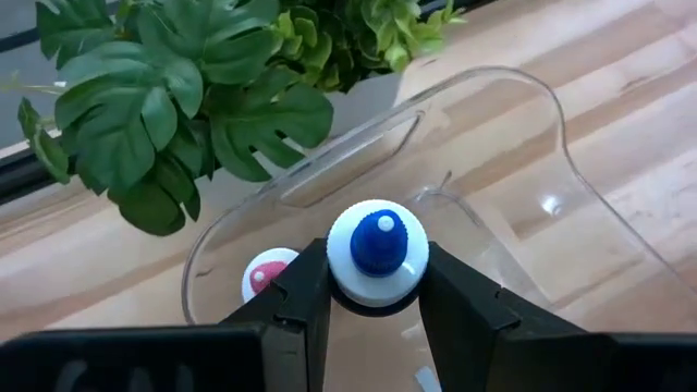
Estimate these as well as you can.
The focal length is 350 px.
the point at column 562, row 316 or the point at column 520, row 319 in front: The point at column 520, row 319.
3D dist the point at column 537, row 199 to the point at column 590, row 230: 40 mm.
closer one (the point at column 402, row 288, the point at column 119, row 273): The point at column 402, row 288.
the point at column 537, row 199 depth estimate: 247 mm.
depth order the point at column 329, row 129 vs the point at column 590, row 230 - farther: The point at column 590, row 230.
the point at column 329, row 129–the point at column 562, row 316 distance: 188 mm.
